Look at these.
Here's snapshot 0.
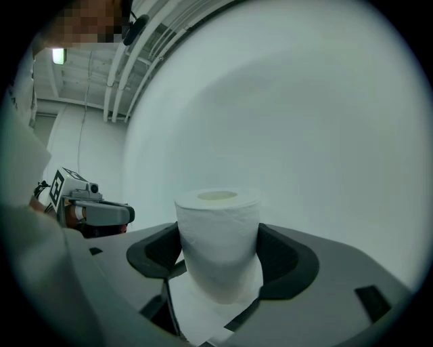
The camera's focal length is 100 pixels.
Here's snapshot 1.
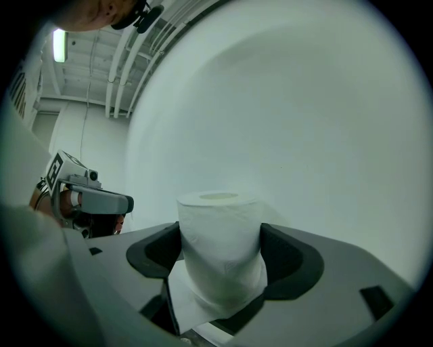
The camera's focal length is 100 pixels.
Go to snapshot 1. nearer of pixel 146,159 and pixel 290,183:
Pixel 290,183
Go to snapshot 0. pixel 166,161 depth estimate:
337 mm
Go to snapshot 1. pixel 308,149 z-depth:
96 mm
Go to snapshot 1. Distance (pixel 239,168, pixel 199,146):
105 mm
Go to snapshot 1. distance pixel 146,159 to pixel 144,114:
437 mm
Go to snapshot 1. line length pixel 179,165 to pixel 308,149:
266 mm
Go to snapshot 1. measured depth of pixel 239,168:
153 mm
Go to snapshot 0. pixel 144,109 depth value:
704 mm
